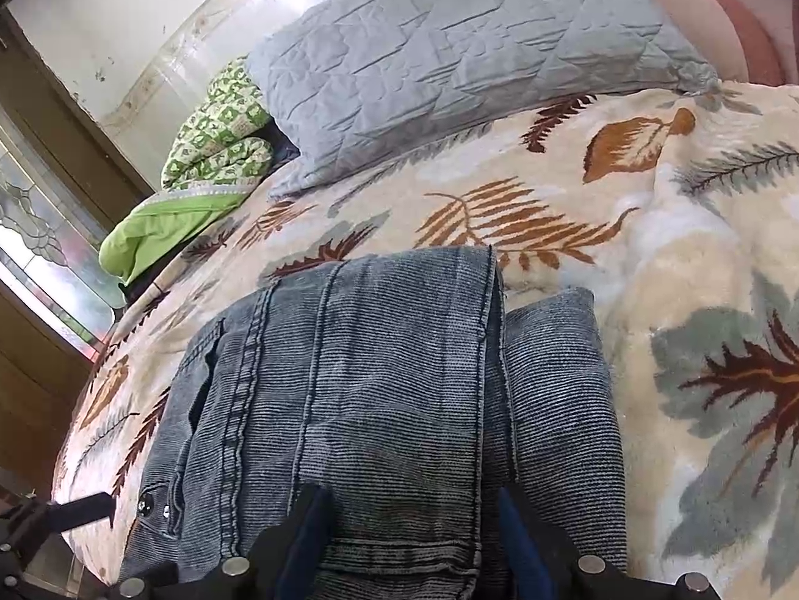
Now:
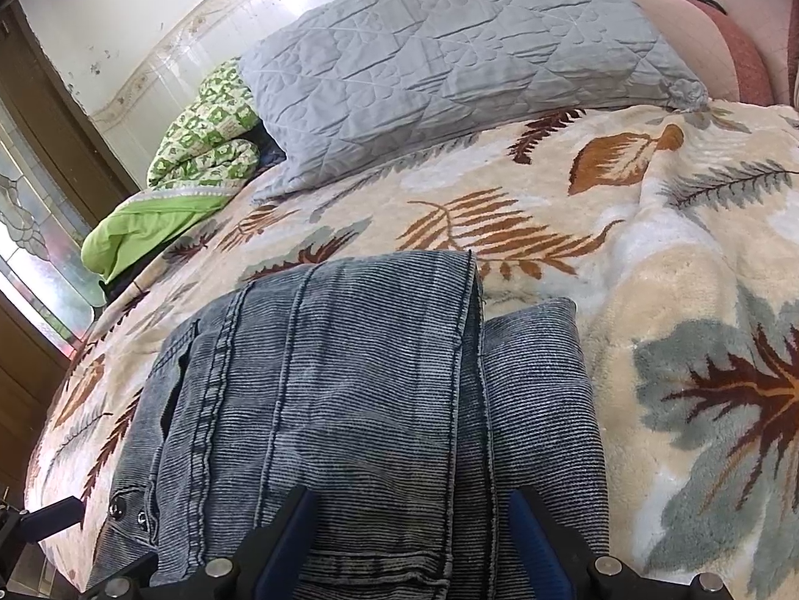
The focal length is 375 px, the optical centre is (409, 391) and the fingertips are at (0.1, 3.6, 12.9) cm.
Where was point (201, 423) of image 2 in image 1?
[232, 417]
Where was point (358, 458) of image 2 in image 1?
[387, 448]
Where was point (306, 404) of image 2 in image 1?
[336, 397]
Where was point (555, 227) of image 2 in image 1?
[572, 216]
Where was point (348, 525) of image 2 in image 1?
[379, 514]
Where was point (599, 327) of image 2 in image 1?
[617, 316]
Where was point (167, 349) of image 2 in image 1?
[193, 347]
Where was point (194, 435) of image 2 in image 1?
[225, 430]
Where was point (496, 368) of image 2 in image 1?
[517, 357]
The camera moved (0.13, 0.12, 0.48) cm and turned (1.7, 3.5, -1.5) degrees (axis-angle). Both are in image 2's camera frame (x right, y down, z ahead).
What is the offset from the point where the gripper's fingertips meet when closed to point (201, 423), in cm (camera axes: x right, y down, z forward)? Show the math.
Match in image 1: (232, 417)
Lens distortion: too large to triangulate
Depth by eye ≈ 13.8 cm
Right of the camera ≈ -8.6 cm
Down from the camera ≈ 1.3 cm
Offset = (right, down, depth) − fingertips = (-8.6, 1.3, 13.8) − (0.1, 3.6, 12.9) = (-8.7, -2.3, 0.9) cm
Would closing now pinch that exact spot? no
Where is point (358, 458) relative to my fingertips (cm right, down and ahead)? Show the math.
Match in image 1: (387, 448)
Lens distortion: small
Corrected for the turn = (387, 448) rotated by (-1.7, -3.5, 1.5) degrees = (362, 459)
Parallax in x = 362 − 358 = 4 px, too small to triangulate
Depth by eye ≈ 12.3 cm
Right of the camera = (x − centre x) × depth / focal length = (358 − 409) × 12.3 / 375 = -1.7 cm
Down from the camera = (y − centre y) × depth / focal length = (458 − 391) × 12.3 / 375 = 2.2 cm
Offset = (right, down, depth) − fingertips = (-1.7, 2.2, 12.3) − (0.1, 3.6, 12.9) = (-1.8, -1.4, -0.6) cm
Would closing now pinch that exact spot? maybe
